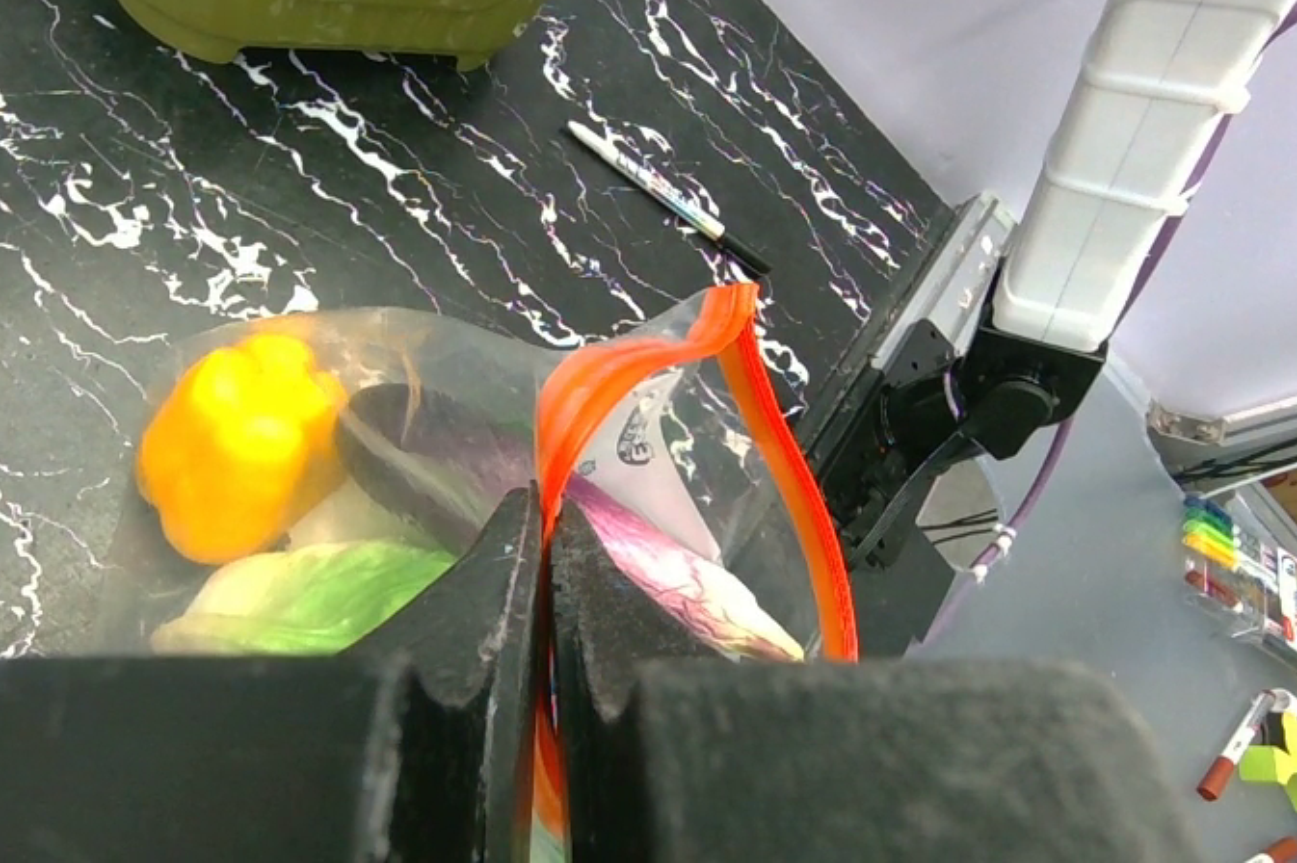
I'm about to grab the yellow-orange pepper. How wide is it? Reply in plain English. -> It measures about 80 mm.
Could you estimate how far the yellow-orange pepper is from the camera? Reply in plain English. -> Approximately 283 mm.
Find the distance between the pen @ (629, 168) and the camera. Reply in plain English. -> Close to 528 mm.
